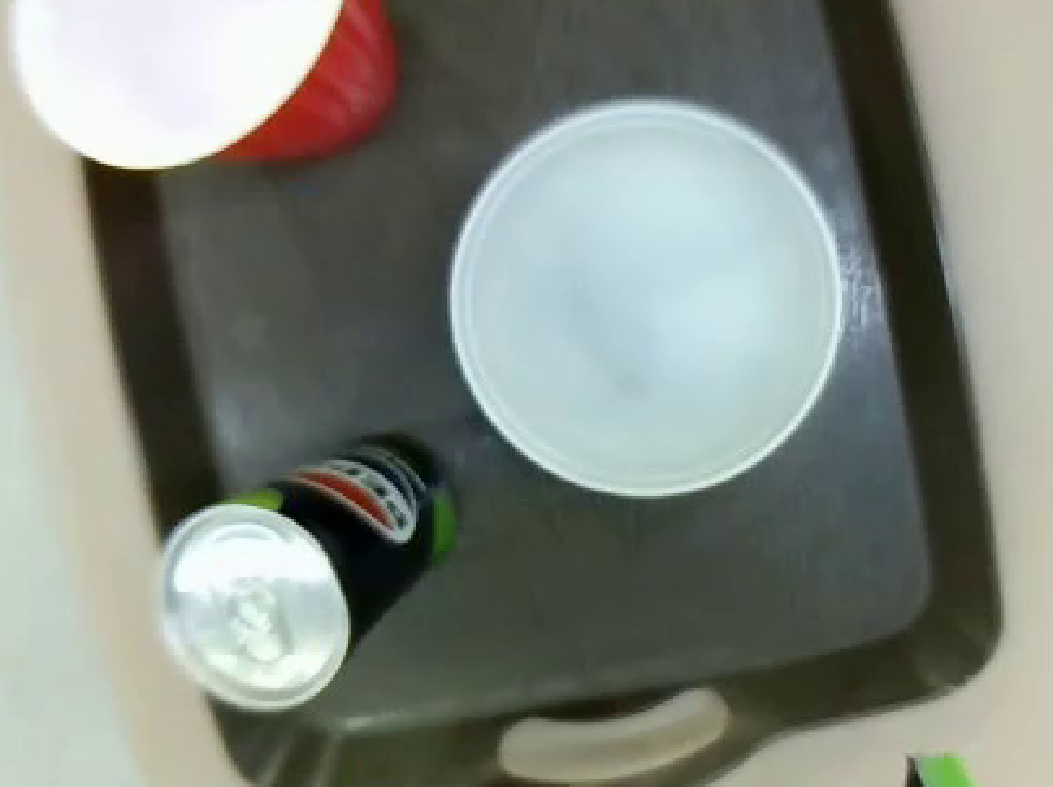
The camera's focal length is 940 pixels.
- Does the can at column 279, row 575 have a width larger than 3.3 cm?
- yes
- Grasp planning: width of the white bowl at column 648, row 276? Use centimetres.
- 11.1 cm
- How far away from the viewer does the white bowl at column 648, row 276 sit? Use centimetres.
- 28.0 cm
